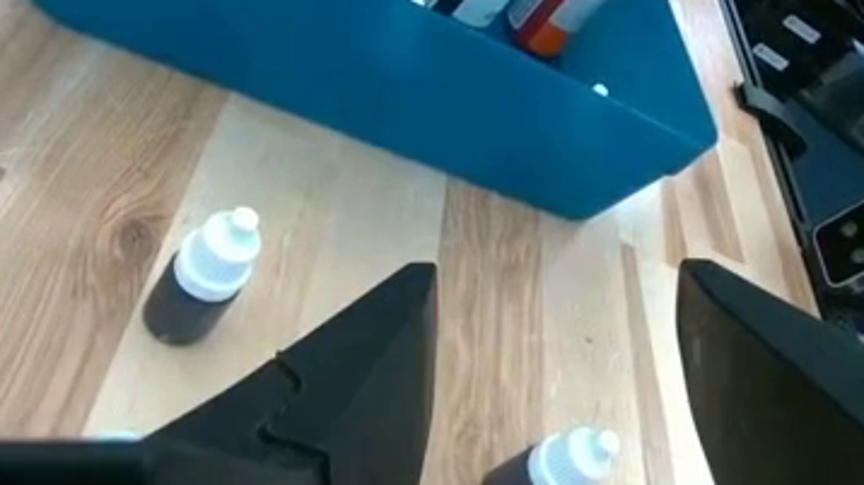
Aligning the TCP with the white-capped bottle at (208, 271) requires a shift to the left.
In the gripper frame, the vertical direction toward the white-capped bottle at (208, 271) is down.
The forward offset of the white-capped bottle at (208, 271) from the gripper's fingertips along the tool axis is 7 centimeters.
